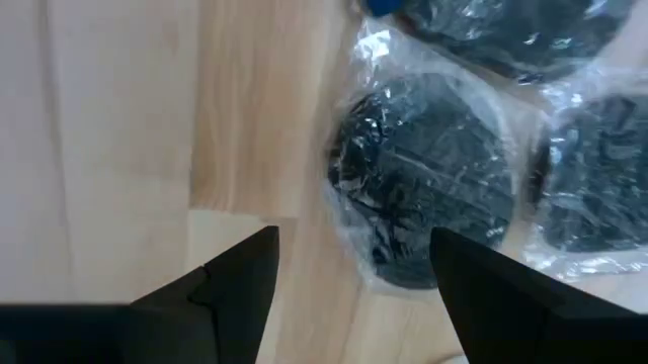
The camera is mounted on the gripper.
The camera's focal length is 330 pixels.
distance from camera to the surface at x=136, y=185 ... 12.2 cm.
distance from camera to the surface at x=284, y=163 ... 12.8 cm.
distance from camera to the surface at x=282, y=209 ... 13.4 cm.
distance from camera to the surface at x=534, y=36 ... 11.6 cm.
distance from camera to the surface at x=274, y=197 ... 13.2 cm.
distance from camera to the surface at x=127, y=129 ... 11.5 cm.
